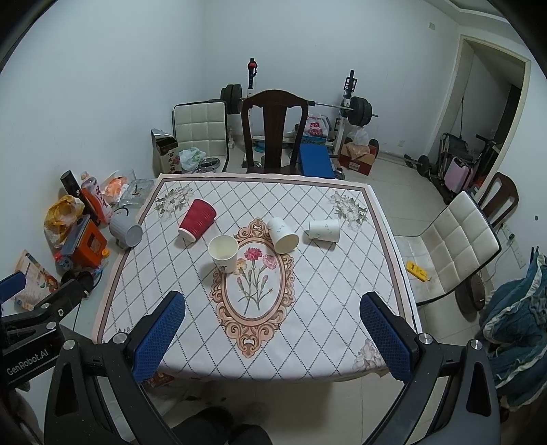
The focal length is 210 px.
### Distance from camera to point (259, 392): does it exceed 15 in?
Yes

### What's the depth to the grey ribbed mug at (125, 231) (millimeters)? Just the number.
505

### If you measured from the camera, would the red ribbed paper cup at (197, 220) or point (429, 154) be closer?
red ribbed paper cup at (197, 220)

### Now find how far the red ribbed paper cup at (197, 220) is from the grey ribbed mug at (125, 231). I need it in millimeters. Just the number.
226

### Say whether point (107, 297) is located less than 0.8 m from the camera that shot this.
Yes

